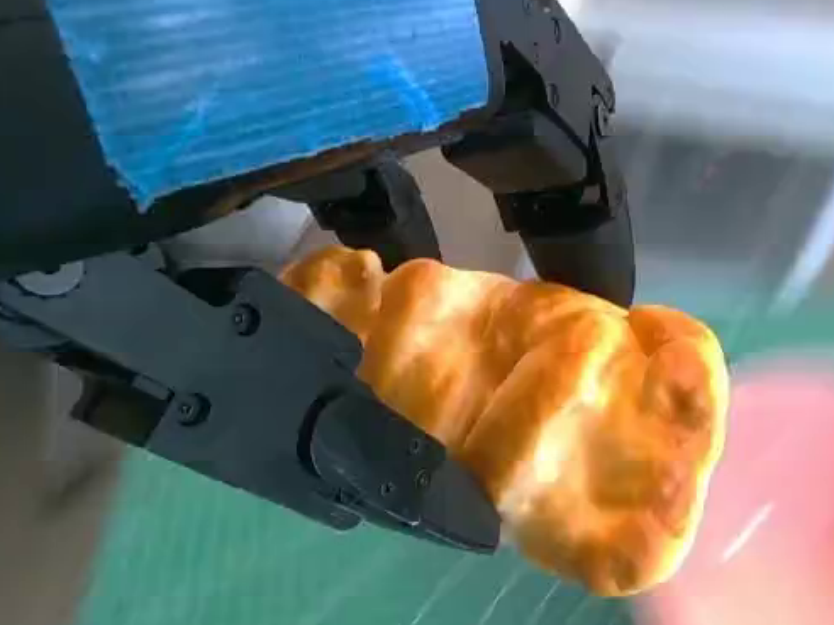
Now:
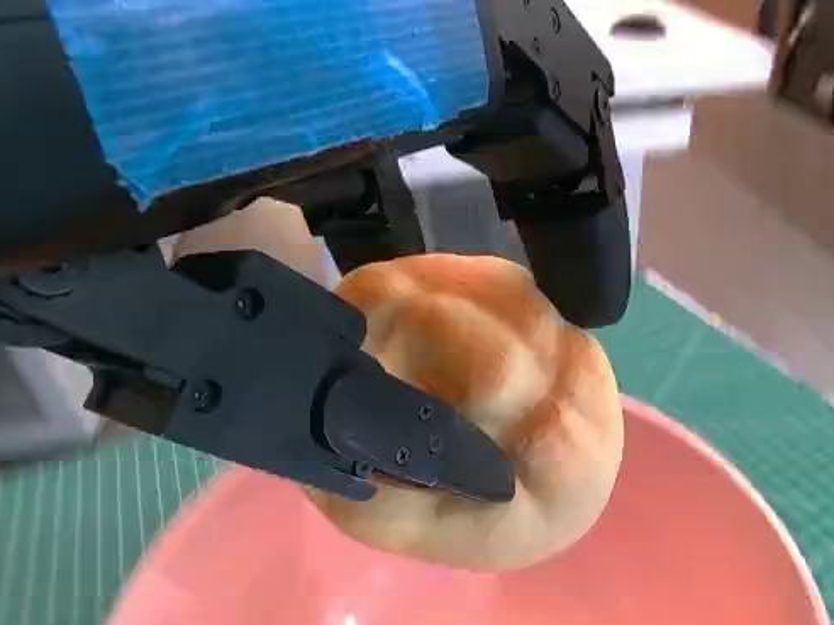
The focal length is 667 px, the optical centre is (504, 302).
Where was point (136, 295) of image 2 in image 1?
on the gripper
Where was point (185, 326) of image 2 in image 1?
on the gripper
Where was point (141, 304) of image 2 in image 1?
on the gripper
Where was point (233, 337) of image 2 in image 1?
on the gripper
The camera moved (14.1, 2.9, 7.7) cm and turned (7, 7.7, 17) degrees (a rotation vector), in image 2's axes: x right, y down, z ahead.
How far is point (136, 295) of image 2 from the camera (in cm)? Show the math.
Match in image 1: it moves with the camera, so can't triangulate
Depth by eye ~ 7.7 cm
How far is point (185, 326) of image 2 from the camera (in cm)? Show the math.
Match in image 1: it moves with the camera, so can't triangulate
Depth by eye ~ 8.3 cm
